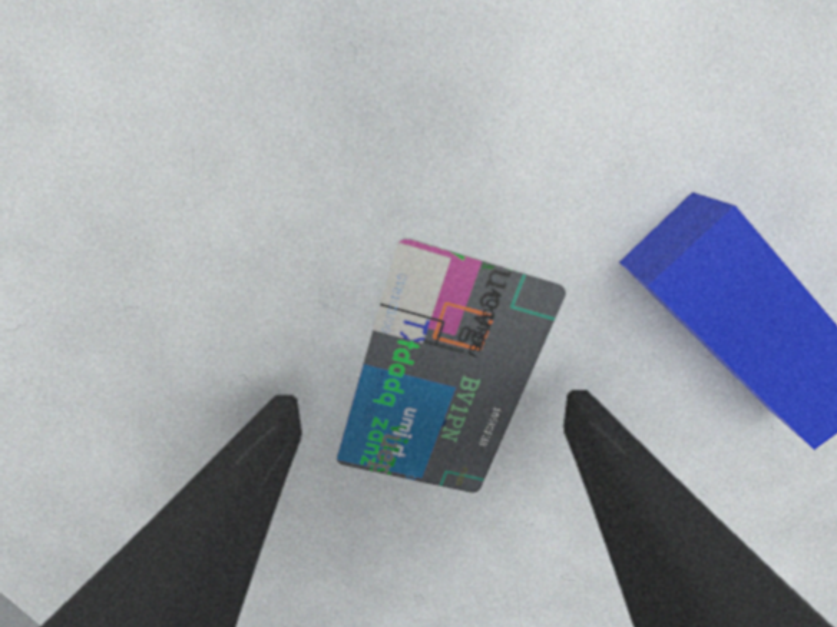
Would moving the gripper 4 centimetres in its pointing direction leave it still before the card? Format: JSON Answer: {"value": false}
What left-right and up-down translation of the end effector aligns it with the block, leaving depth alone? Give it in centimeters. A rough figure will do. Format: JSON Use signs: + is right and up. Answer: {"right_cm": 9, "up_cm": 3}
What's the horizontal offset of the spot at pixel (404, 473) from the tool tip in this view? Give it in centimeters. A rough figure will do. Format: JSON Count right as positive. Answer: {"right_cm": -1}
Is the spot at pixel (819, 480) located on the left relative to the gripper in this image? Format: JSON Answer: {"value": false}
